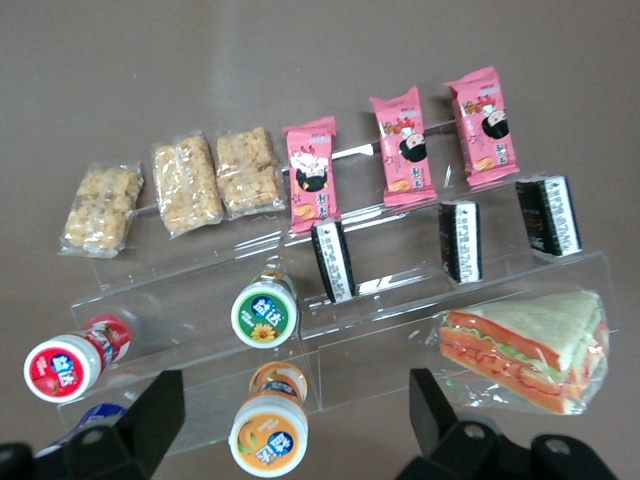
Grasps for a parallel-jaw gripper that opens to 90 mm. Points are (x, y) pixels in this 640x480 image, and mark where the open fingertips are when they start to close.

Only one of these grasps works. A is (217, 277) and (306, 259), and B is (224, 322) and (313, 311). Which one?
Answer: B

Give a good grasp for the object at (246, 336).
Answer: [[230, 290], [310, 326]]

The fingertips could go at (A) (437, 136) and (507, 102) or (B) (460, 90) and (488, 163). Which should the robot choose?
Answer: A

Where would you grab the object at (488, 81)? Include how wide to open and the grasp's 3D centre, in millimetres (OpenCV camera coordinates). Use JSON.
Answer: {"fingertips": [[440, 144], [509, 110]], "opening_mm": 89, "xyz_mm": [173, -131, 442]}

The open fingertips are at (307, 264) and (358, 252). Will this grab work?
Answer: Yes

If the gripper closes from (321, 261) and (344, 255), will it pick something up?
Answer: No

